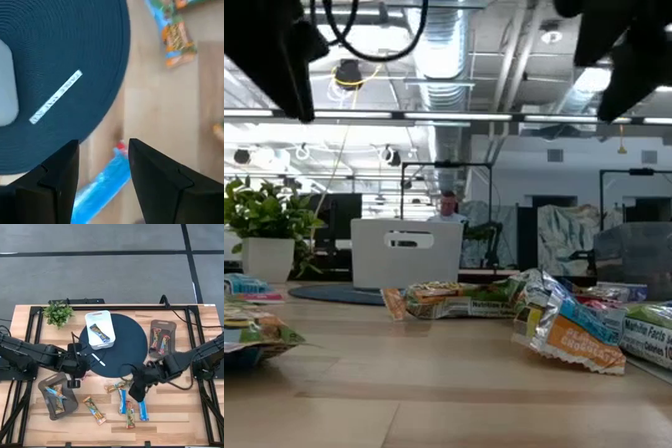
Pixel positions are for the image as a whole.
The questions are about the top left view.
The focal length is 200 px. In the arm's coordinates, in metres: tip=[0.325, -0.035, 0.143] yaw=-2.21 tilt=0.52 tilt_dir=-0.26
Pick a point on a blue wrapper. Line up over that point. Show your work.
Blue wrapper: at (101, 187)
Spot straight below the gripper: (120, 144)
Gap right in the picture ≈ -0.022 m
Gap up in the picture ≈ -0.050 m
Picture right, in the arm's axes = (cos(yaw), sin(yaw)) = (cos(-2.21), sin(-2.21)) = (-0.597, -0.803)
Picture up, in the arm's axes = (-sin(yaw), cos(yaw)) = (0.803, -0.597)
Move = gap right * picture right + gap up * picture up = -0.022 * (-0.597, -0.803) + (-0.050) * (0.803, -0.597) = (-0.027, 0.048) m
New position = tip + move = (0.325, -0.035) + (-0.027, 0.048) = (0.298, 0.013) m
Distance to move = sqrt((-0.027)^2 + 0.048^2) = 0.055 m
Lined up before moving (within 0.02 m)? 0.055 >= 0.02, so no
